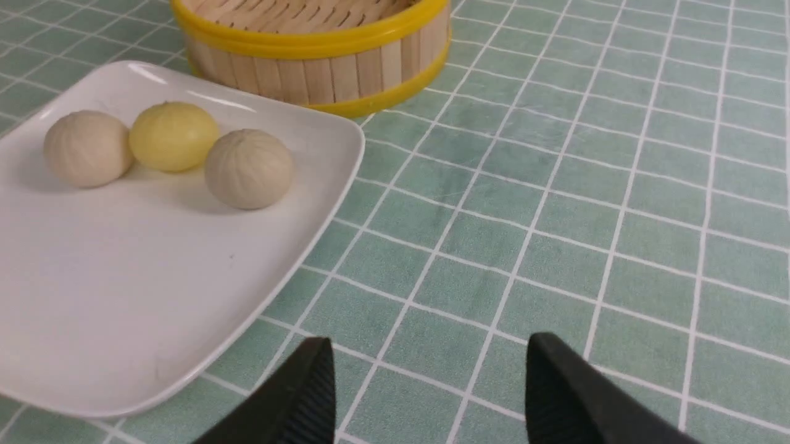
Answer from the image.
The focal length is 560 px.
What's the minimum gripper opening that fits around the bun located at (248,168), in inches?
Close to 2.0 inches.
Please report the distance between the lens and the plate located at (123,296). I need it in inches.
I'd estimate 12.0 inches.
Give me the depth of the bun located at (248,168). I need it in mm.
Approximately 323 millimeters.
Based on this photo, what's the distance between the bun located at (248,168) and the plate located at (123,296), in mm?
My estimate is 97 millimeters.
